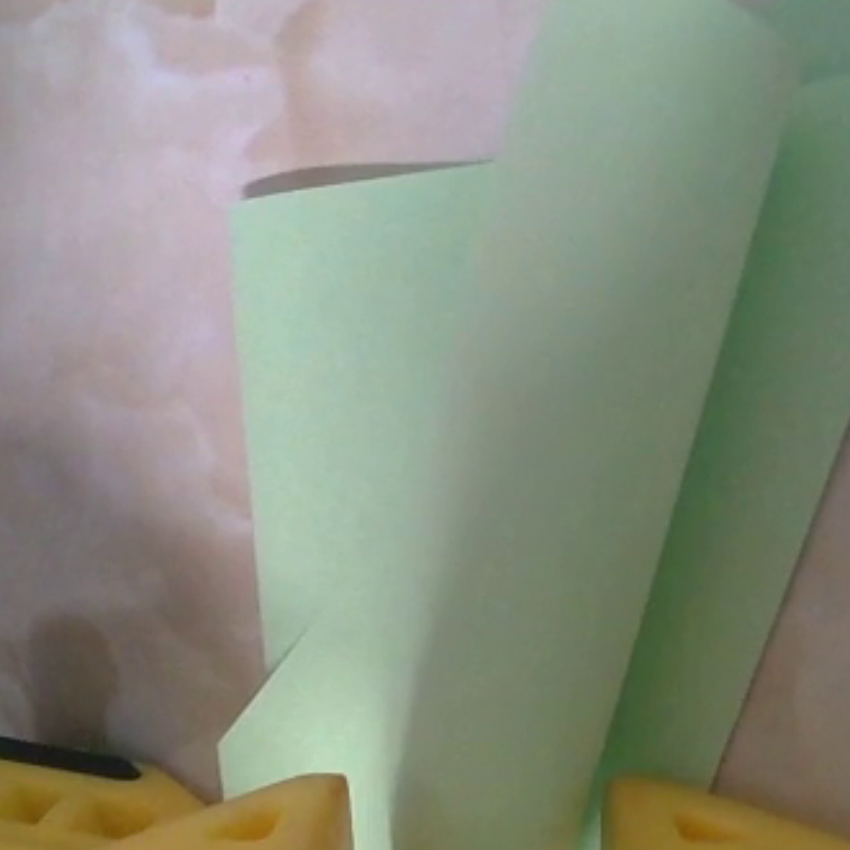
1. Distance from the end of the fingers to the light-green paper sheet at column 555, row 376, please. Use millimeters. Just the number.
43
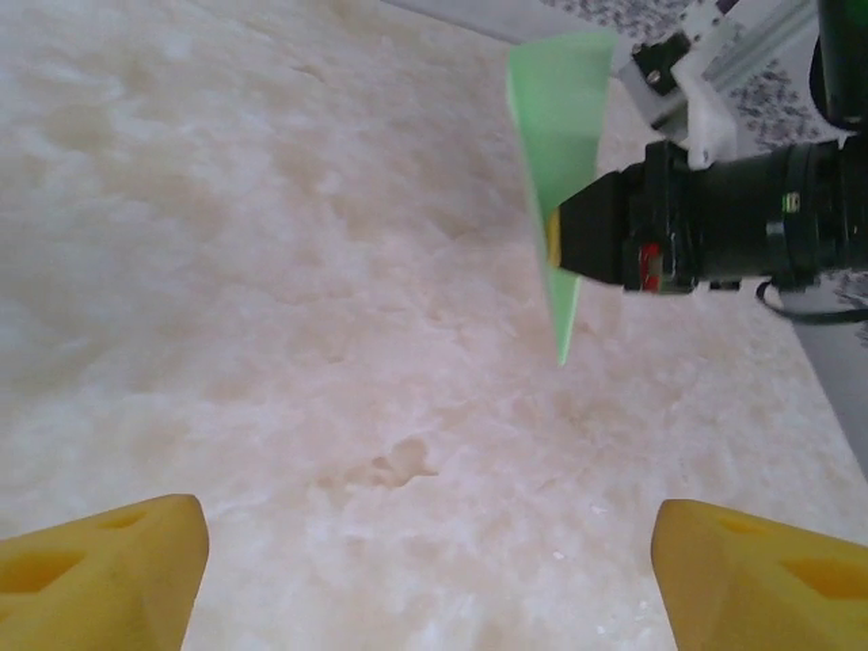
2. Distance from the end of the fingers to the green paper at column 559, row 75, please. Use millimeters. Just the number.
299
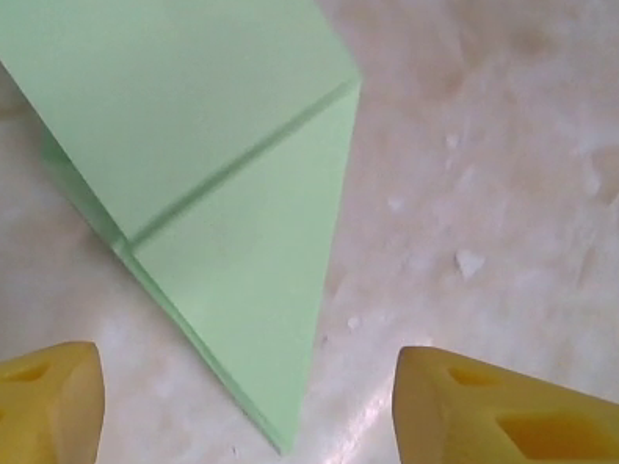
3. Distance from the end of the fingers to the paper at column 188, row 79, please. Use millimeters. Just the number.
125
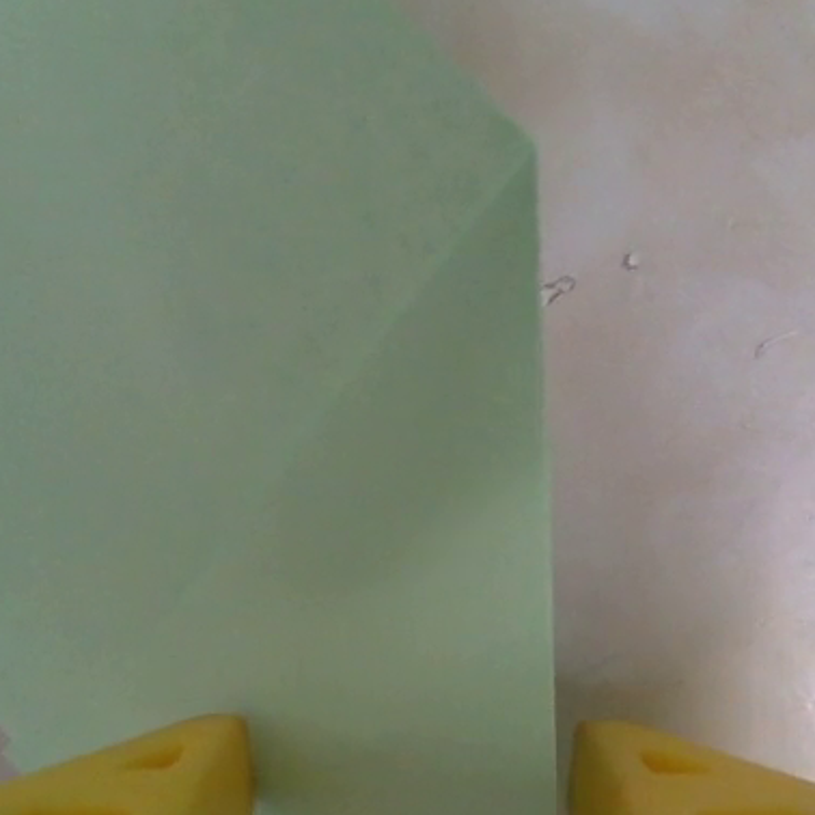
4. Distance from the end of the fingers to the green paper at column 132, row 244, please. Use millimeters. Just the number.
70
